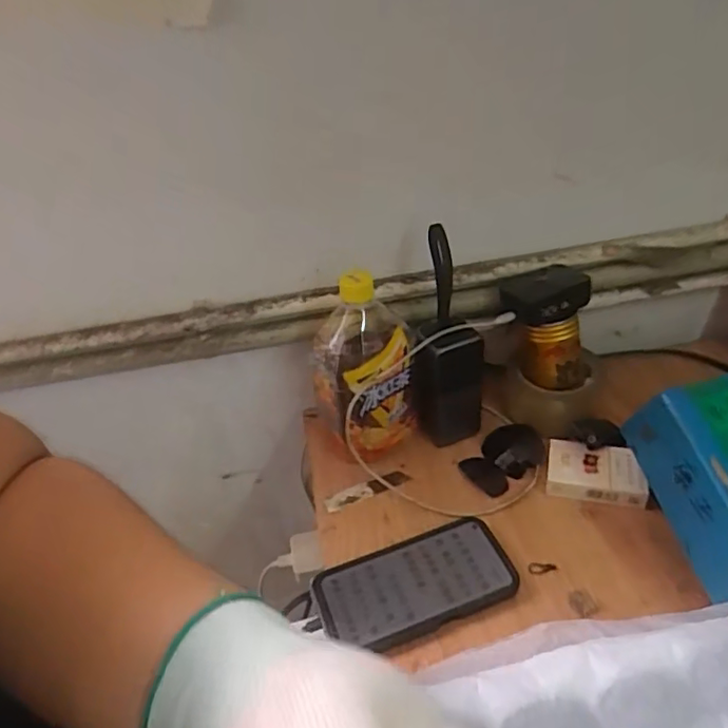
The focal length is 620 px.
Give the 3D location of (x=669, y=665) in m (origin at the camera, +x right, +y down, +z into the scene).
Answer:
(0.172, 0.170, 0.351)

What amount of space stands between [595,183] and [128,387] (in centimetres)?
53.0

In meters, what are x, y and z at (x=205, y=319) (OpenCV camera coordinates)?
(-0.157, -0.044, 0.617)

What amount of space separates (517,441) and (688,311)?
0.30 m

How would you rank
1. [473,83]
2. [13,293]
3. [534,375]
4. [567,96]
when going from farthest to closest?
[13,293] > [534,375] > [567,96] > [473,83]

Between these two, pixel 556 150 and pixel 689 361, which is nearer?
pixel 556 150

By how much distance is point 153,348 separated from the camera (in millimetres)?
629

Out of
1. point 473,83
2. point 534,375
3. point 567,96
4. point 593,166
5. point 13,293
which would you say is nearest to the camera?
point 473,83

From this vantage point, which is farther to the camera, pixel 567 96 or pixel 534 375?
pixel 534 375

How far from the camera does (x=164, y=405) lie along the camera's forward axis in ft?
2.27

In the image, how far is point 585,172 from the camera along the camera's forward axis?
24.14 inches

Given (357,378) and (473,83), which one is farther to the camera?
(357,378)

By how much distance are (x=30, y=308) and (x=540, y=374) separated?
652mm

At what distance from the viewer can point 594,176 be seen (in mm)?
623

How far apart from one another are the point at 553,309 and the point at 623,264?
5.33 inches

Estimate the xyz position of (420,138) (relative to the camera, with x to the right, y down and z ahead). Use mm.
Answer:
(47, -186, 515)

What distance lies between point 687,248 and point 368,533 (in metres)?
0.47

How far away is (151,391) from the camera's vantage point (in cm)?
66.9

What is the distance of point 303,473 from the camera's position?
82.8 centimetres

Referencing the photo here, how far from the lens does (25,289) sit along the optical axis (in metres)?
0.81

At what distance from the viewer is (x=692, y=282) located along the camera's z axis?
0.72m

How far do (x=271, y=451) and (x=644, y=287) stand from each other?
48.7 centimetres

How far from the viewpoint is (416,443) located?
2.187 ft
